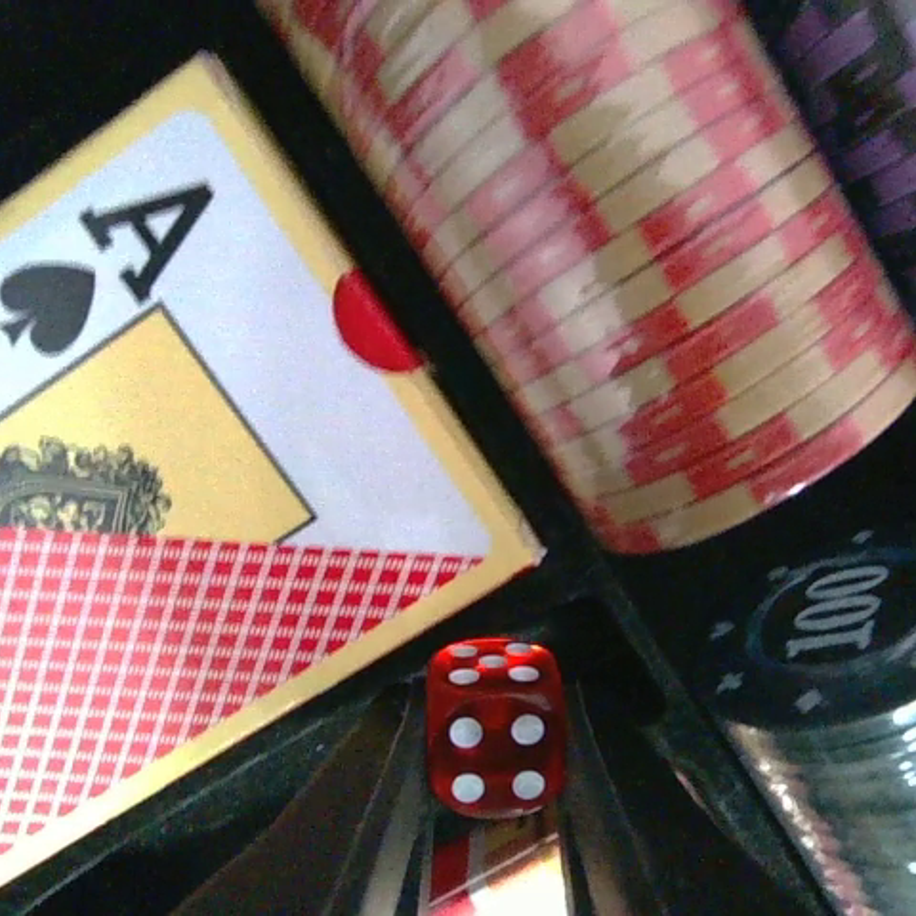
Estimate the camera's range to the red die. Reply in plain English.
From the viewpoint of this photo, the red die is 8.4 centimetres away.

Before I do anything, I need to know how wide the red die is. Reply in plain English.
The physical width of the red die comes out to 1.5 centimetres.

